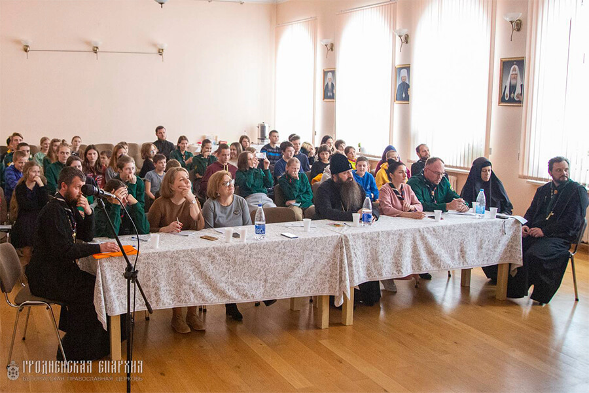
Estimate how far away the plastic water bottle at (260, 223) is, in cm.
464.8
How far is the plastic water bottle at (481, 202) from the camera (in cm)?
569.5
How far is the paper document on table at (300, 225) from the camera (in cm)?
508.0
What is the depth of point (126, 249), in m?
3.938
